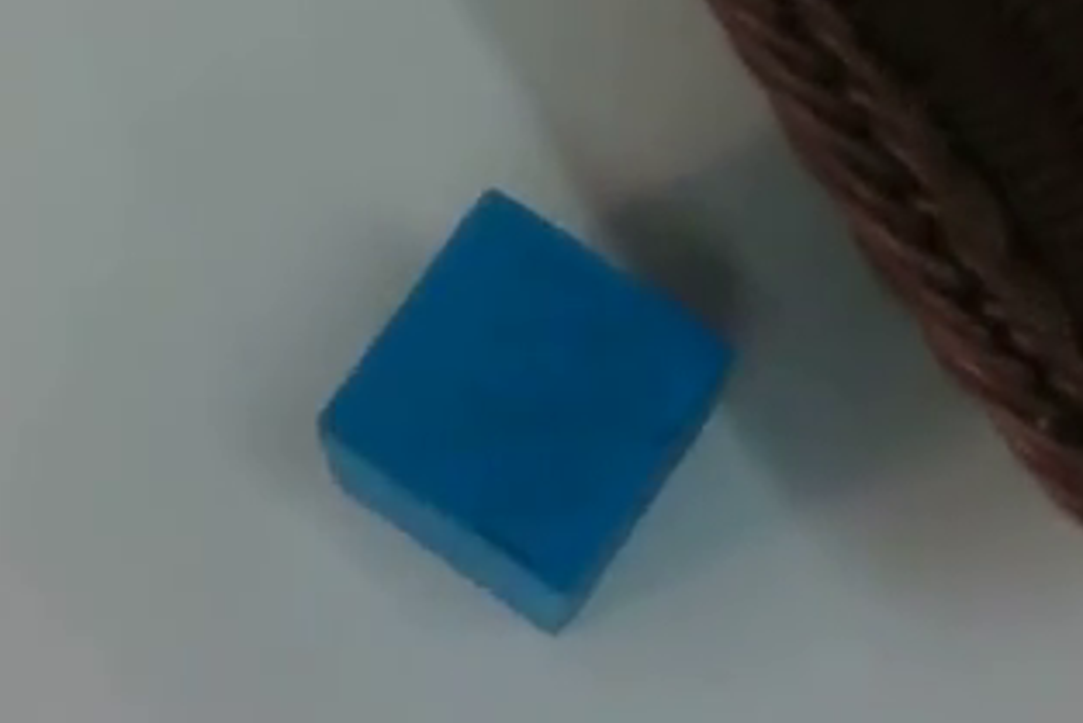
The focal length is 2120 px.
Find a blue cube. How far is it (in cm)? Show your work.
Pixel: (531, 399)
Edge pixels: (393, 318), (657, 497)
Size in the image = √((657 − 393)² + (497 − 318)²) = 319 px
Real size ≈ 5.0 cm
Depth = focal length × real size ÷ size in the image = 2120 × 5.0 ÷ 319 = 33.2 cm
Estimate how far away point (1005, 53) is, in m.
0.38
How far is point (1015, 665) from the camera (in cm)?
36.4
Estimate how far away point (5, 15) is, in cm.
40.8
